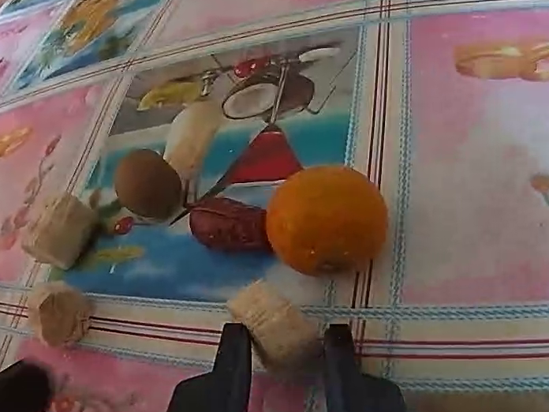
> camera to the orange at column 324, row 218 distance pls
117 mm
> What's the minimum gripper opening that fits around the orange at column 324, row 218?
31 mm
